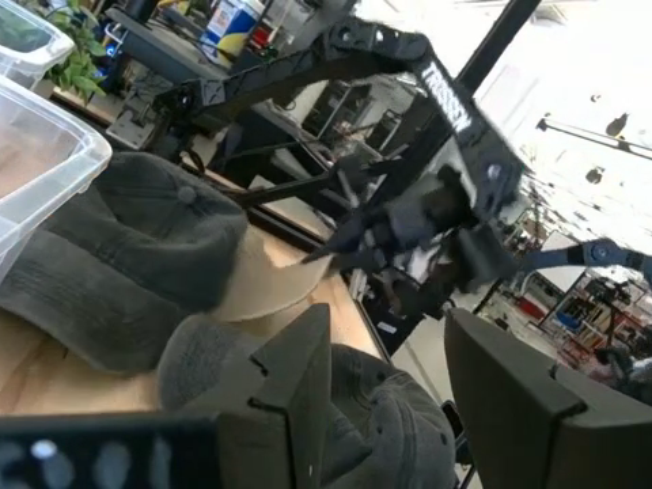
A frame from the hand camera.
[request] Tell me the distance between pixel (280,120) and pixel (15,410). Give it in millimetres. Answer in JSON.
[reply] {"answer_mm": 930}
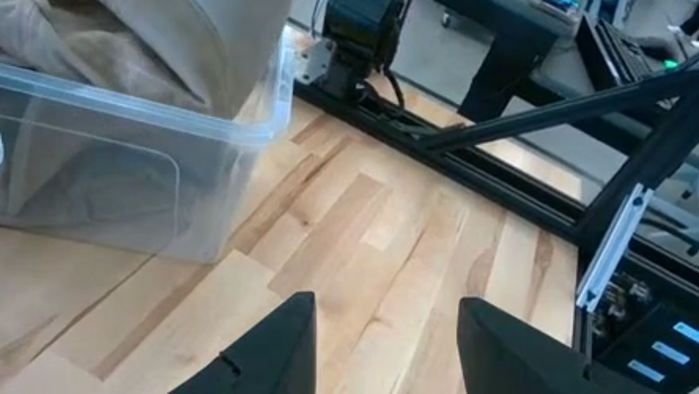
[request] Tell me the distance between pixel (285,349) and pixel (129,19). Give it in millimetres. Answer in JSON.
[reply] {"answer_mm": 330}
